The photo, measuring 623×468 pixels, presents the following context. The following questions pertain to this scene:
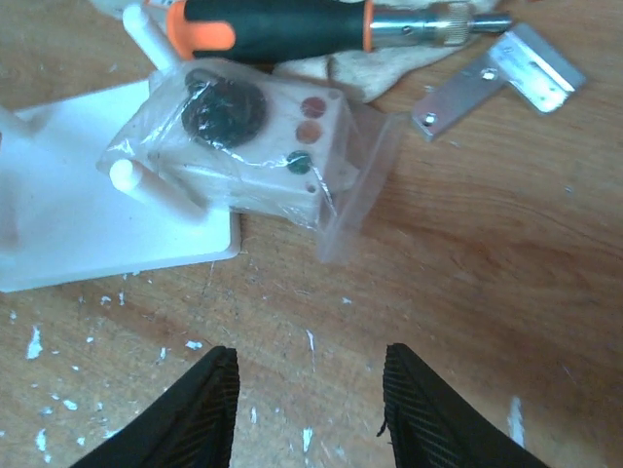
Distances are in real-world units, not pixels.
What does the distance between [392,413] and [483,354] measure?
103 millimetres

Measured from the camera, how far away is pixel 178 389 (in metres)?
0.069

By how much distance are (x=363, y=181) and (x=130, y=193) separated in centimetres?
10.5

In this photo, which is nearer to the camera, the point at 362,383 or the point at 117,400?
the point at 362,383

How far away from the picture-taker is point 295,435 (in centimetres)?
17.5

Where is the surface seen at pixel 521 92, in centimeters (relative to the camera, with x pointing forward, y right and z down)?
(19.4, 11.1, -7.3)

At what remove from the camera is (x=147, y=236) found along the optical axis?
0.205 meters

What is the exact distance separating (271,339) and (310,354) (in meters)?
0.021

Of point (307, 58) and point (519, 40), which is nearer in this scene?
point (519, 40)

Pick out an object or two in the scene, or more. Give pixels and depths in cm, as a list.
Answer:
- plate (88, 224): 21.5 cm
- bagged box (263, 146): 16.9 cm

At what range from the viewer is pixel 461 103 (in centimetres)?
19.6

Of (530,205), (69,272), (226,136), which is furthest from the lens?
(69,272)

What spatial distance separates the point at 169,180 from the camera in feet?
0.583

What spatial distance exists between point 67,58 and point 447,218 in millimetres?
292

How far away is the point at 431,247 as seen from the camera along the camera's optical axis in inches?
7.36

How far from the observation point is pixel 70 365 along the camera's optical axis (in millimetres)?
208

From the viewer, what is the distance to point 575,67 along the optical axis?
0.198 m

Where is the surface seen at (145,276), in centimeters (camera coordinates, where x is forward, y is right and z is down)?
(21.4, -9.3, 2.5)
